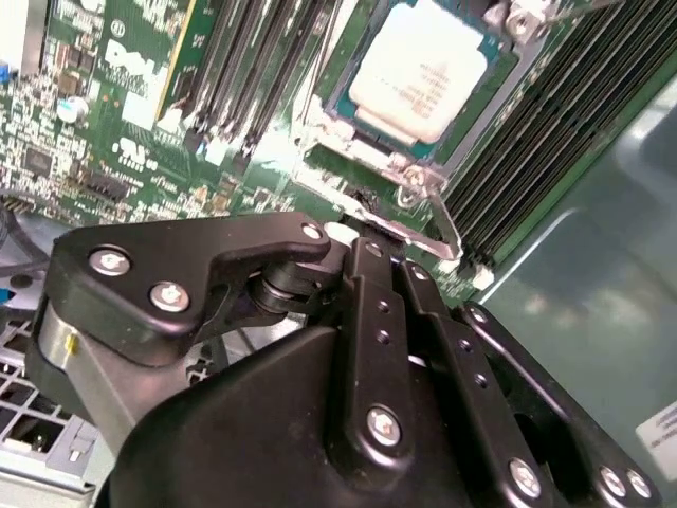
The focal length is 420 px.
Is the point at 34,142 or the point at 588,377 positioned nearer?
the point at 588,377

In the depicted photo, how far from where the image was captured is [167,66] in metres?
0.17

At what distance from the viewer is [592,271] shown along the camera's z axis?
0.17 m

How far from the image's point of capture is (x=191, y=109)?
170 millimetres

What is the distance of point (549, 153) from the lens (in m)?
0.18

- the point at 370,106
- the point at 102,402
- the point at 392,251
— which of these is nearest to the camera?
the point at 102,402

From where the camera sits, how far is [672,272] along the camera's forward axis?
0.14 metres

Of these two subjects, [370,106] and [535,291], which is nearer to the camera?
[370,106]

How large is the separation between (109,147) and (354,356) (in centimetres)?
16.9

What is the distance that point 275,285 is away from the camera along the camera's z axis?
0.11m

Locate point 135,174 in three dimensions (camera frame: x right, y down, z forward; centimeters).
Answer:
(-9.4, -3.6, 19.6)

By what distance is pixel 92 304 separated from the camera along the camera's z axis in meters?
0.07

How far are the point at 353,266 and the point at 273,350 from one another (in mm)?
39

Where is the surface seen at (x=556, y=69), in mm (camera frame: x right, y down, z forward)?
(88, -73, 166)

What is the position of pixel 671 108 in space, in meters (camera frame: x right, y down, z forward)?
(0.134, -0.057, 0.166)

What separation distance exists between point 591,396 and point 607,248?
0.06 meters

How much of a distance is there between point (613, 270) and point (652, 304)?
2.2 centimetres

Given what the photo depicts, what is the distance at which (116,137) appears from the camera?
7.32 inches

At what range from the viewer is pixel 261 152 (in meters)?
0.19

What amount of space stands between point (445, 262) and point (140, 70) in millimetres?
156

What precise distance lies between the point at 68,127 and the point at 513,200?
8.04 inches

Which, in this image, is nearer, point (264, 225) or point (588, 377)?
point (264, 225)

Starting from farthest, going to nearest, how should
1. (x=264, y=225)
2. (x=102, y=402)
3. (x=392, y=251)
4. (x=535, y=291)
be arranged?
(x=535, y=291) > (x=392, y=251) > (x=264, y=225) > (x=102, y=402)
